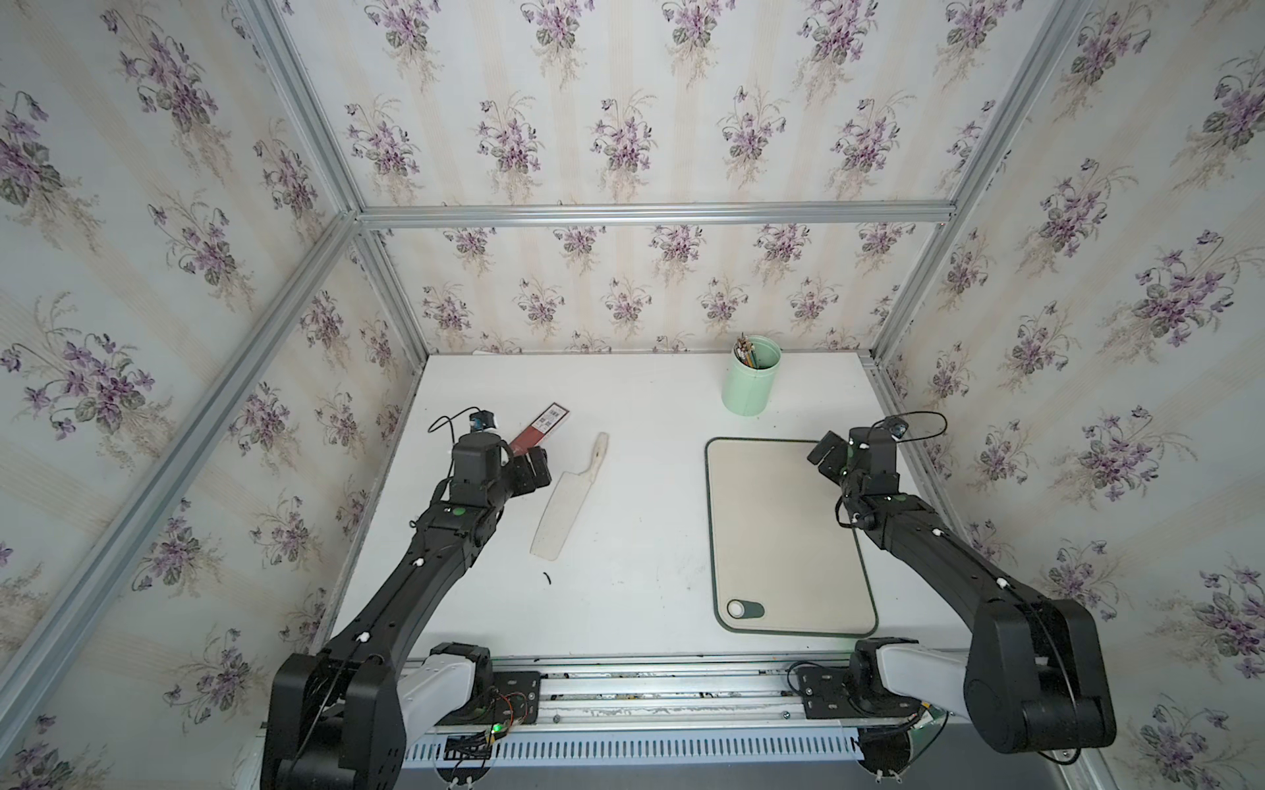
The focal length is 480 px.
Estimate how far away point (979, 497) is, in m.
0.956
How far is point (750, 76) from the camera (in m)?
0.819
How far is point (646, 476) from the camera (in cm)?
99.9
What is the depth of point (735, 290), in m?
1.146
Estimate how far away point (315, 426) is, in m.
0.872
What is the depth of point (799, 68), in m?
0.810
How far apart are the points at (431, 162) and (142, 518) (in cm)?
70.9
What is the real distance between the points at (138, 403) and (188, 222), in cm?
24.4
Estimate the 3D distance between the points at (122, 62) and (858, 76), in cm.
101.1
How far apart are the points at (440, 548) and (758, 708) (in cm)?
54.8
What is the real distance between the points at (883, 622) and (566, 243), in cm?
94.8
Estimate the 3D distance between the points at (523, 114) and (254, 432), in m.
0.684
